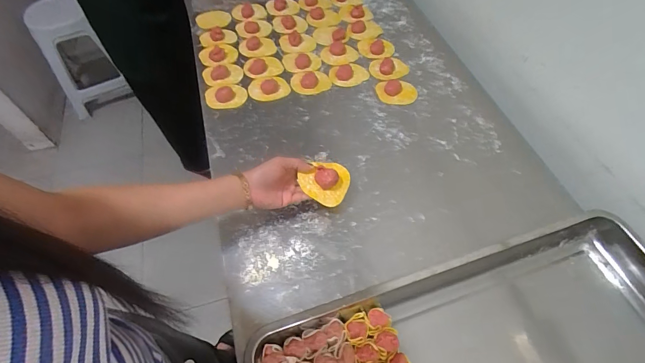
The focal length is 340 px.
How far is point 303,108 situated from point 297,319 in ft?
1.42

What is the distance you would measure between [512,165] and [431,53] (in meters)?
0.33

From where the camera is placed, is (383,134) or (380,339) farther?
(383,134)

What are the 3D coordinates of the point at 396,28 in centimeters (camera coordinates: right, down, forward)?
(18.3, -37.7, 85.2)

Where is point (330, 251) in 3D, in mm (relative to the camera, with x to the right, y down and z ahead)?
(13, 112, 550)

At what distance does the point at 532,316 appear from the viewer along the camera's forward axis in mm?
517

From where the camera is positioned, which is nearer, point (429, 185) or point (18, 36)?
point (429, 185)

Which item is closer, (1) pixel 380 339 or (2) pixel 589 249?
(1) pixel 380 339

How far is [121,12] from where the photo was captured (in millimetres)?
1102

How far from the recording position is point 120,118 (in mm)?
1831

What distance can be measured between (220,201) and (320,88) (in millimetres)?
389

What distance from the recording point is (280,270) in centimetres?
53.5

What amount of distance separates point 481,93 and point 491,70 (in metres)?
0.05

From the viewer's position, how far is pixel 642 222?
52.6 centimetres

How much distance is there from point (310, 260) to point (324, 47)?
1.726ft

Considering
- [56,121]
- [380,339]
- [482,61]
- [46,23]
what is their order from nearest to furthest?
[380,339] < [482,61] < [46,23] < [56,121]

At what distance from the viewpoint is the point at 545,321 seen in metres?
0.52

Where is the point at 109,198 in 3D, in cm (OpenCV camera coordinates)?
(-24.0, 1.9, 38.8)

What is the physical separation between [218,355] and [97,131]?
1392mm

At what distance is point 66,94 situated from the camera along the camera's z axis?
66.10 inches

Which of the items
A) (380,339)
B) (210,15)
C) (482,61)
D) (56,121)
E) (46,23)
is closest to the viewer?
(380,339)

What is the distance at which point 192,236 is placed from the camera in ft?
1.83

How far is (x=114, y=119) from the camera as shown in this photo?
6.008 feet
